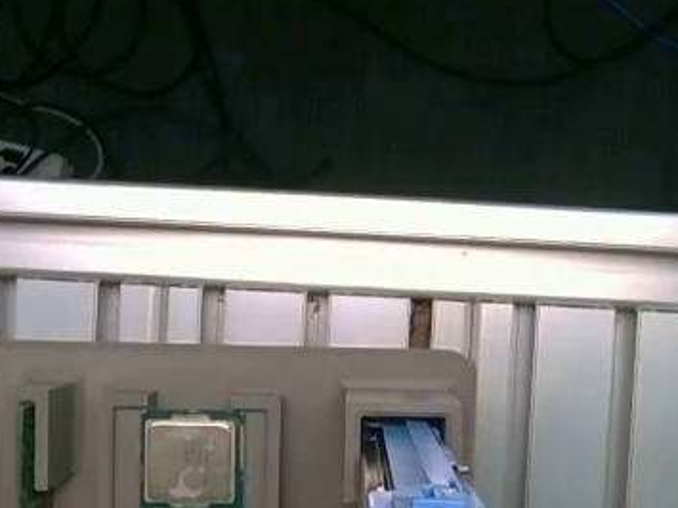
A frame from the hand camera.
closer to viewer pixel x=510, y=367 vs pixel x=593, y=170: Pixel x=510, y=367.
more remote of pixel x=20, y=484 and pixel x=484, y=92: Pixel x=484, y=92.
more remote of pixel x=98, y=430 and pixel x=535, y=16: Pixel x=535, y=16.
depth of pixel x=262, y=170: 43.9 inches.
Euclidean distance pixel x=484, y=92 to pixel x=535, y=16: 5.3 inches.
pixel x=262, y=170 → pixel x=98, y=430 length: 33.8 inches.
